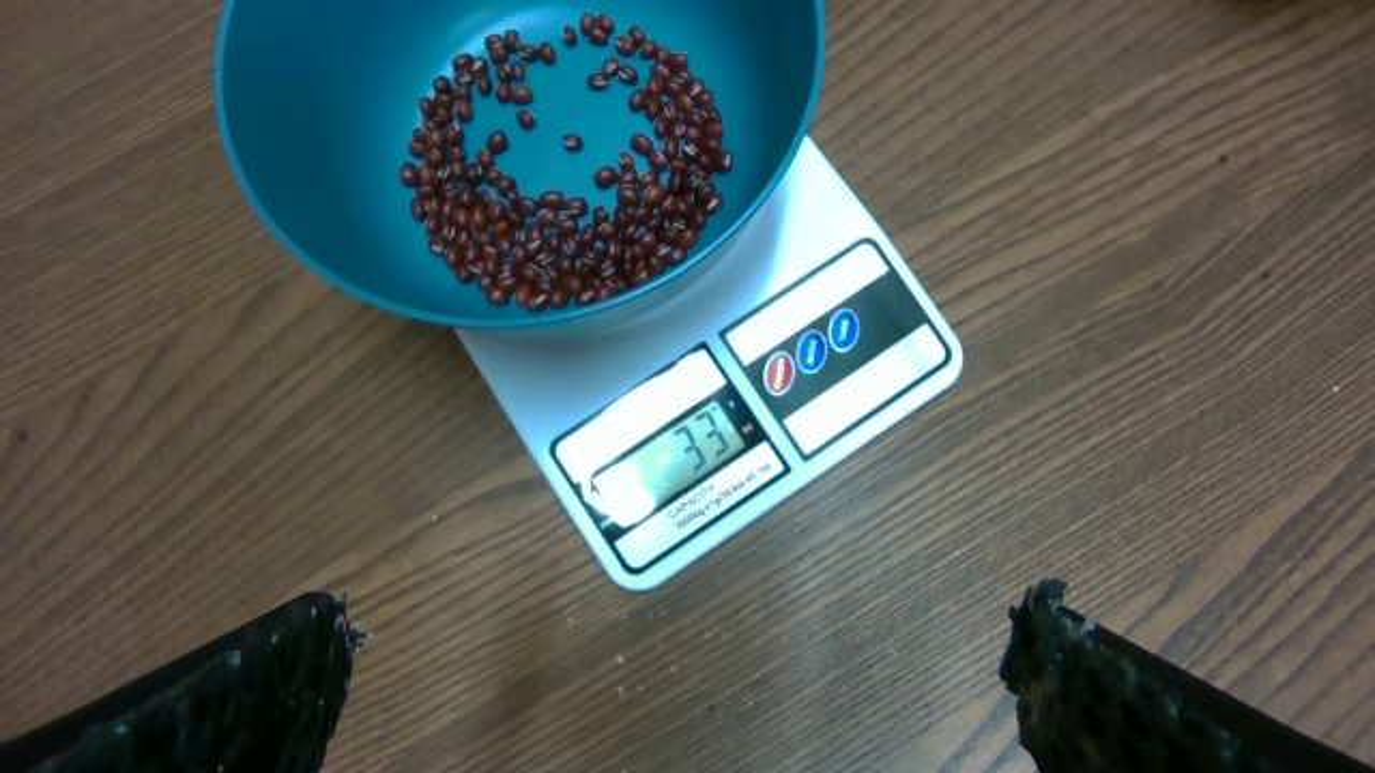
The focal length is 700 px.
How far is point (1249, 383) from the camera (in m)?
0.263
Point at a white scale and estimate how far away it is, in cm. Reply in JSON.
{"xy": [690, 411], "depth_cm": 25.0}
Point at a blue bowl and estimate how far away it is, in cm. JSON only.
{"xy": [327, 65], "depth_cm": 22.2}
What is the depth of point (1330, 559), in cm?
24.9
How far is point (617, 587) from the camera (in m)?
0.257
